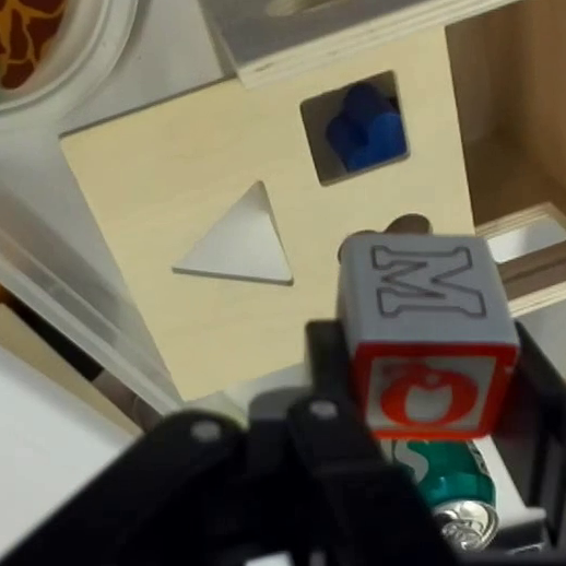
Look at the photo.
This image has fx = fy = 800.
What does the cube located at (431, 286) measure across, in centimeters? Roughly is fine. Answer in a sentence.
A gripper closing on the cube located at (431, 286) needs an opening of about 3cm.
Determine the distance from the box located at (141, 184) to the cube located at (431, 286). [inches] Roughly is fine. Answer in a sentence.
The box located at (141, 184) and the cube located at (431, 286) sit about 5in from each other.
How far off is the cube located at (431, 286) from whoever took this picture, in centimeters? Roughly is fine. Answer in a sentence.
The cube located at (431, 286) sits 16cm from the camera.
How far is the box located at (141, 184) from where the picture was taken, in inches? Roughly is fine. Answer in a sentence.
From the viewpoint of this photo, the box located at (141, 184) is 11in away.
